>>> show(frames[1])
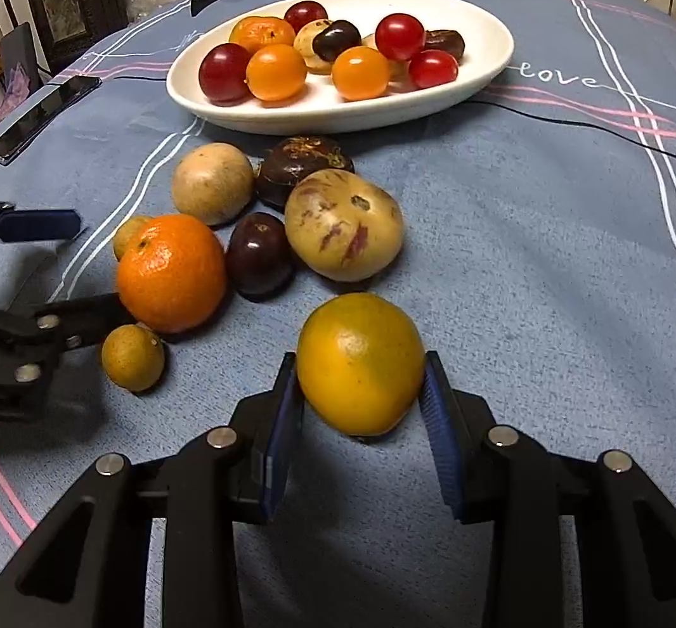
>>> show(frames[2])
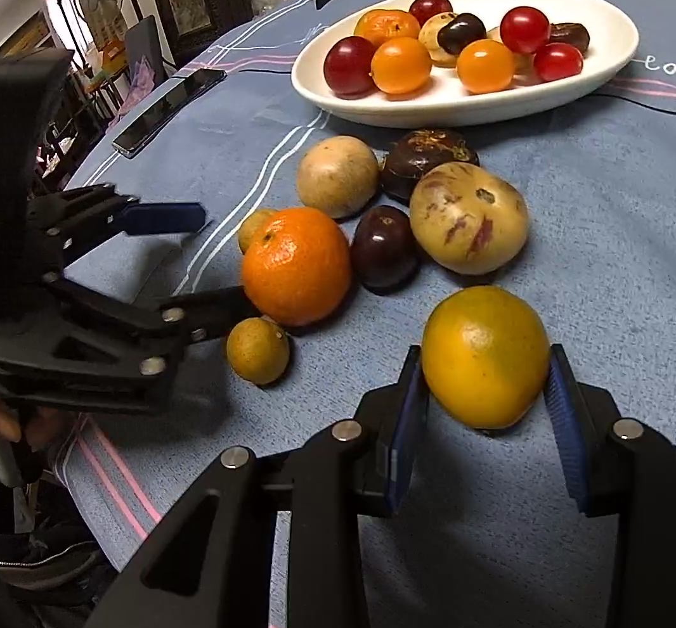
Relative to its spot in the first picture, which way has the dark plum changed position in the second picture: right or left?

right

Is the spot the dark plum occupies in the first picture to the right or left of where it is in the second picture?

left

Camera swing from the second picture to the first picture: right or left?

right

